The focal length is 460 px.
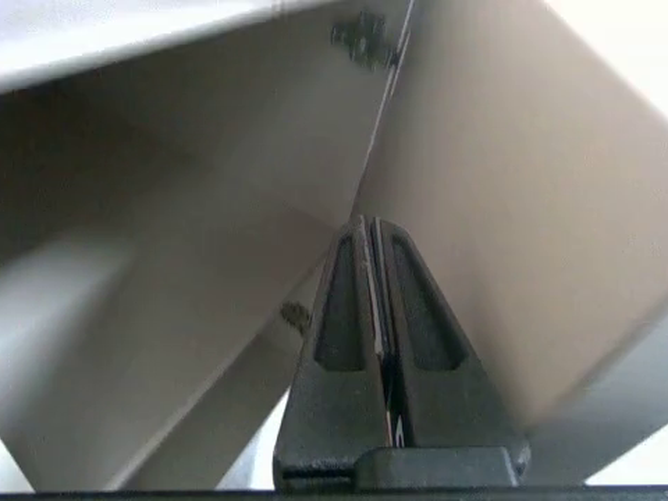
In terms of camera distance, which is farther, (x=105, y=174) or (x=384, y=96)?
(x=105, y=174)

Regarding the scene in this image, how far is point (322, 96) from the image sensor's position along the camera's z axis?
0.37 meters

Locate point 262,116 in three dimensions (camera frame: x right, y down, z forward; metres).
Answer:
(-0.066, -0.123, 0.415)

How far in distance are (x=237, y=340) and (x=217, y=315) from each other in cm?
2.9

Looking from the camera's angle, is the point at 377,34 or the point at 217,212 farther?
the point at 217,212

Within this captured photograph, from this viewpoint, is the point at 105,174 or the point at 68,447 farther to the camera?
the point at 105,174

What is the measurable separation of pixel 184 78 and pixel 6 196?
7.79 inches

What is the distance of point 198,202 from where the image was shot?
1.477 feet

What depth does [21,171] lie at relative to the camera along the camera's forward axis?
446 mm

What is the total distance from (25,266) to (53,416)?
0.14 m

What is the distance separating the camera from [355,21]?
0.32 meters

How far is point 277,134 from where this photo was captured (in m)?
0.42

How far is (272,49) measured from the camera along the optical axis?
36.9cm

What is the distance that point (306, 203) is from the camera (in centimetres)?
45.1

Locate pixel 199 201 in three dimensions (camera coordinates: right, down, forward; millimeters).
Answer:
(-134, -49, 452)

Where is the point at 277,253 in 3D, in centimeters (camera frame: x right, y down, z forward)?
(-5.2, 0.3, 41.7)

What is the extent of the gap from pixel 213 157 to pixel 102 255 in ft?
0.52

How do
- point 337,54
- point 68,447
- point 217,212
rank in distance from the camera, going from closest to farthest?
1. point 68,447
2. point 337,54
3. point 217,212

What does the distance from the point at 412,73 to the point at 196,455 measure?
1.434 feet

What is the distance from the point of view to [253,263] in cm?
40.4

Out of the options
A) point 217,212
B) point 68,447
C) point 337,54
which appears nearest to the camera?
point 68,447

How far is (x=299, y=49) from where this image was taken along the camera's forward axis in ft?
1.17

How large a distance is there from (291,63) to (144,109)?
8.48 inches
